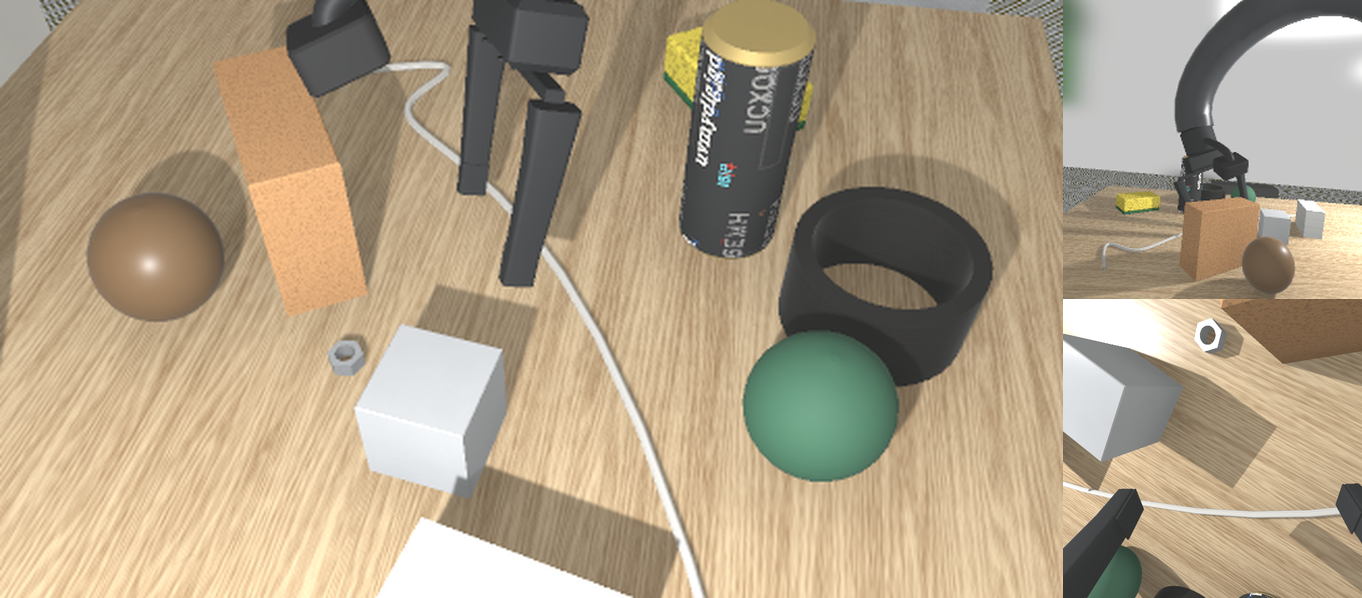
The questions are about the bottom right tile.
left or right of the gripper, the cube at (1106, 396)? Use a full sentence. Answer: The lateral correction needed for the cube at (1106, 396) is to the left.
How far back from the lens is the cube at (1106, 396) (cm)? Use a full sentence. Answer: Judging by eye, the cube at (1106, 396) is 10.3 cm from the camera.
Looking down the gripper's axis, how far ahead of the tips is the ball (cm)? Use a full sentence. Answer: The gripper's remaining advance to be level with the ball is 1.4 cm.
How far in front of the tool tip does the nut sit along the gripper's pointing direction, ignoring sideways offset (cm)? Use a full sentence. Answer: The gripper's remaining advance to be level with the nut is 6.9 cm.
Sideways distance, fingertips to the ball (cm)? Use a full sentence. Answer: Laterally, the ball lies away from the gripper tips by 10.2 cm left.
